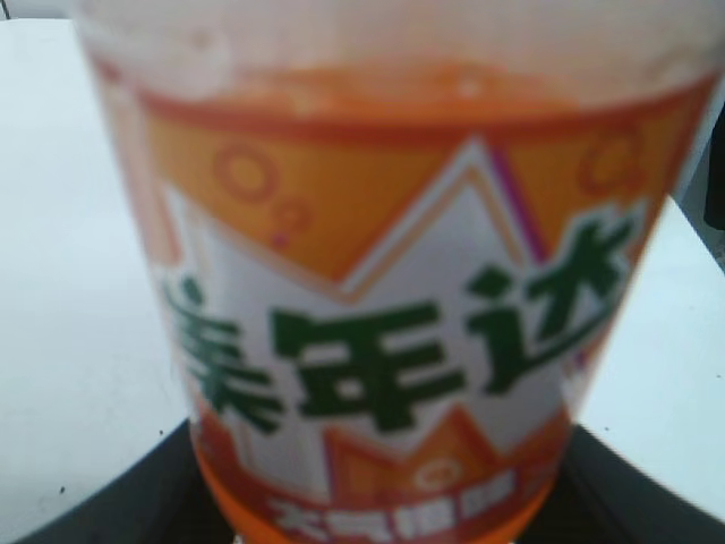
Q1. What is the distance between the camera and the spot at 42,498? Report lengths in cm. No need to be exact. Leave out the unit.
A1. 17

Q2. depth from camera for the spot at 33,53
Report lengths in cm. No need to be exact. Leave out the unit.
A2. 43

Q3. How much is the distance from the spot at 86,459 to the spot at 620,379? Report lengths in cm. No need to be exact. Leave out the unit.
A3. 18

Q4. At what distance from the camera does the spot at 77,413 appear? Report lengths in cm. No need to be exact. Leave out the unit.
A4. 19

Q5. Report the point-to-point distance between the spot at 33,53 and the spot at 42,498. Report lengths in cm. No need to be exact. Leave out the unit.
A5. 38

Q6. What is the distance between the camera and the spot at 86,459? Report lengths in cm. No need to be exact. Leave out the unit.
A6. 18

